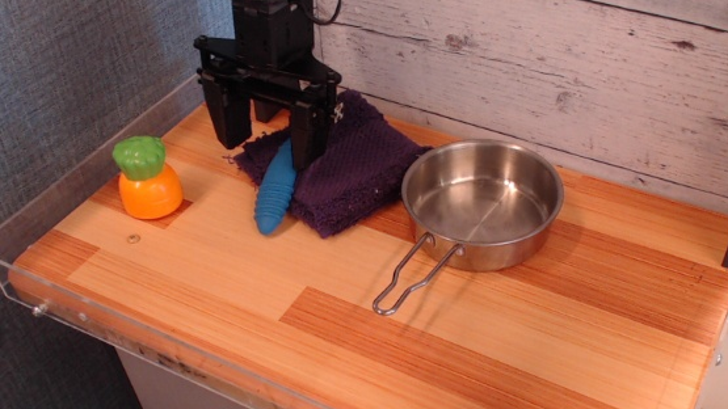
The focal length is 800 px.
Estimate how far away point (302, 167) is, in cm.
50.2
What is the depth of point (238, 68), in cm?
50.9
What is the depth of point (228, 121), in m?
0.515
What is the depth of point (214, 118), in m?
0.511
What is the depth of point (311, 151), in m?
0.494
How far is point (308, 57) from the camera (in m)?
0.487
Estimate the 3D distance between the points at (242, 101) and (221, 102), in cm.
2.3
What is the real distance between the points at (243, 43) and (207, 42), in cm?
3.8
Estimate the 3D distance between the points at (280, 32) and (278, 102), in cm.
4.6
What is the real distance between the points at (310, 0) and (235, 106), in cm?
8.6
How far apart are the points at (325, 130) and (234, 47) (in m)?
0.075
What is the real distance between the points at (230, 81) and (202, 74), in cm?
1.7
